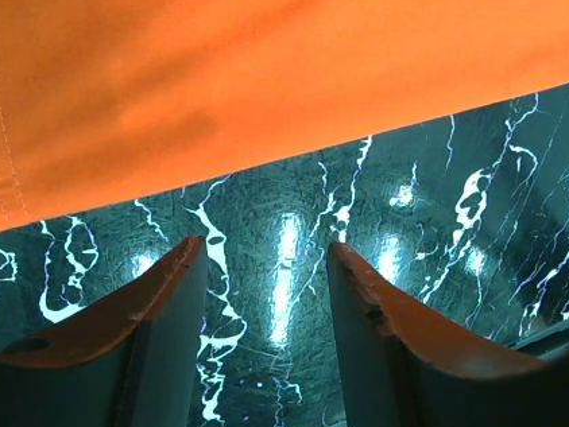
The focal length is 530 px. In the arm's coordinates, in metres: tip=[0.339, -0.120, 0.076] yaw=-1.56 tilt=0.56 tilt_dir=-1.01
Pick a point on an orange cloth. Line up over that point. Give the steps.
Orange cloth: at (126, 26)
Going straight down, the gripper lands at: (193, 157)
Offset right in the image: about -0.017 m
Offset up in the image: about 0.051 m
Image right, in the arm's axes = (cos(yaw), sin(yaw)) = (cos(-1.56), sin(-1.56)) = (0.011, -1.000)
Image up, in the arm's axes = (-sin(yaw), cos(yaw)) = (1.000, 0.011)
Move = offset right * image right + offset up * image up = -0.017 * (0.011, -1.000) + 0.051 * (1.000, 0.011) = (0.051, 0.018) m
Goal = tip + move = (0.339, -0.120) + (0.051, 0.018) = (0.390, -0.102) m
Length of the move = sqrt(0.051^2 + 0.018^2) = 0.054 m
Lined up already (within 0.02 m)? 0.054 >= 0.02, so no
